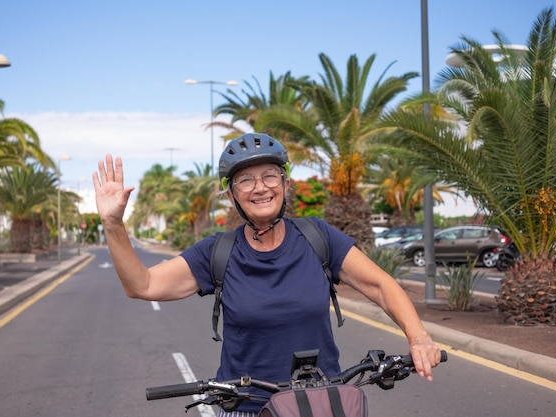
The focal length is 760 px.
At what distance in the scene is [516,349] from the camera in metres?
9.02

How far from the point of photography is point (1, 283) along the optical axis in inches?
911

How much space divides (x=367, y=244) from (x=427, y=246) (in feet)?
21.3

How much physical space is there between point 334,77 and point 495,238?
9921mm

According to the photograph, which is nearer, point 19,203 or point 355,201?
point 355,201

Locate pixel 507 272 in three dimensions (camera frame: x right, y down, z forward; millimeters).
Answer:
(3613, 1008, 11981)

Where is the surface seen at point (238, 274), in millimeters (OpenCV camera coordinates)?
(-161, 269, 3086)

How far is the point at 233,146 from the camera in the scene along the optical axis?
3187 millimetres

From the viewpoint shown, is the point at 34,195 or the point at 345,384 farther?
the point at 34,195

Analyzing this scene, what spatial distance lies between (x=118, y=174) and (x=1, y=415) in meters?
4.82

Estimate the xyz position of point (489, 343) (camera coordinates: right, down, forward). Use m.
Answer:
(2.64, 1.68, 9.48)

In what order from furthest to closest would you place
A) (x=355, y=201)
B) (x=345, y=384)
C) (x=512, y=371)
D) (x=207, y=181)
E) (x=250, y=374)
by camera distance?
1. (x=207, y=181)
2. (x=355, y=201)
3. (x=512, y=371)
4. (x=250, y=374)
5. (x=345, y=384)

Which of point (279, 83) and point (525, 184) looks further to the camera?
point (279, 83)

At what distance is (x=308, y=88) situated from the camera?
2138 centimetres

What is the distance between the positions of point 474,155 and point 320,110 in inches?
370

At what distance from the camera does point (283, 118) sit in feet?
67.7

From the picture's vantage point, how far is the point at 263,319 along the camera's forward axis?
9.68 feet

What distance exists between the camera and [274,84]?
32.5 meters

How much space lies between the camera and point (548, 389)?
741 centimetres

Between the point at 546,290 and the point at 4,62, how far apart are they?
43.5 ft

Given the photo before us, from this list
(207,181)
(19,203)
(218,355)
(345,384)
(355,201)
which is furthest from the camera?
(207,181)

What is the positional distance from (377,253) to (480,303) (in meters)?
4.39

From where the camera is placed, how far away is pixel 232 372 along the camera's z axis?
121 inches
